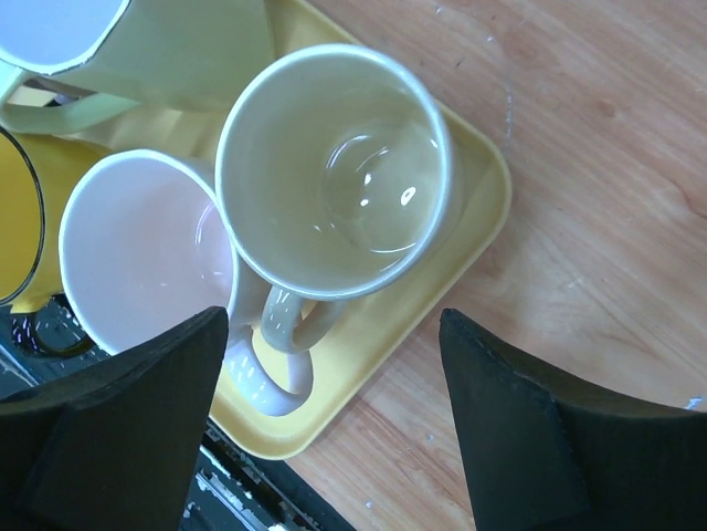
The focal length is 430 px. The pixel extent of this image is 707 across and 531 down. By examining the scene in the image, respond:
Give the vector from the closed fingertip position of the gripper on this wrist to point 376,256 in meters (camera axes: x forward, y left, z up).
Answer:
(0.078, -0.020, 0.023)

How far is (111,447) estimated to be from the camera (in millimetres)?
77

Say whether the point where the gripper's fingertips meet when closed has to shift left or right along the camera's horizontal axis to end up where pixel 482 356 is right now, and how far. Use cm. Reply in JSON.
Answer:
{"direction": "right", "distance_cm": 3.8}

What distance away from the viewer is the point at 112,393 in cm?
7.7

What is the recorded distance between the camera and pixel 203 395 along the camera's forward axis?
0.410 feet

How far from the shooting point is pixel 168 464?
0.333 feet

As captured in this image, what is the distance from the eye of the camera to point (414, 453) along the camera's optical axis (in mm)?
240

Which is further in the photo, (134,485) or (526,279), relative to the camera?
(526,279)

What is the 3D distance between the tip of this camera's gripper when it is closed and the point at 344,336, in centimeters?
9.5

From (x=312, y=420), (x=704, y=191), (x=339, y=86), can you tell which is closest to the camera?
(x=339, y=86)

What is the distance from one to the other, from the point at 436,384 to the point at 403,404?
0.022m

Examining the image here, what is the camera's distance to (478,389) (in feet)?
0.344

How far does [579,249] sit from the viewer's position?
0.673ft

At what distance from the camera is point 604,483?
0.057 metres

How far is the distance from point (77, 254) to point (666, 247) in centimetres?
25.8

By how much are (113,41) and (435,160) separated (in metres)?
0.144

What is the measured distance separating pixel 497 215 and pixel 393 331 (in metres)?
0.081

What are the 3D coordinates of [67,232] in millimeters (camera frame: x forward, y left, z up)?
(171, 113, 12)

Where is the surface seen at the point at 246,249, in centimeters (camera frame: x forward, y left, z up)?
(14.5, 3.5, 0.4)

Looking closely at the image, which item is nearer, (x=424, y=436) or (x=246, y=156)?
(x=246, y=156)

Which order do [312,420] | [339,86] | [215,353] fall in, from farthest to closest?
[312,420] > [339,86] > [215,353]

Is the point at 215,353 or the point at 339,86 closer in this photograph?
the point at 215,353

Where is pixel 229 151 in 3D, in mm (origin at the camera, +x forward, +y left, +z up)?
(143, 40, 37)

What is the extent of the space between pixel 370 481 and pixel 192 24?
0.246 metres

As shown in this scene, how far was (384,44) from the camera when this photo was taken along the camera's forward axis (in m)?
0.220

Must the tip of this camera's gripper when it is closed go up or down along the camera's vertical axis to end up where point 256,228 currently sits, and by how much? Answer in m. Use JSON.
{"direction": "up", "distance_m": 0.032}

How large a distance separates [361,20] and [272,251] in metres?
0.143
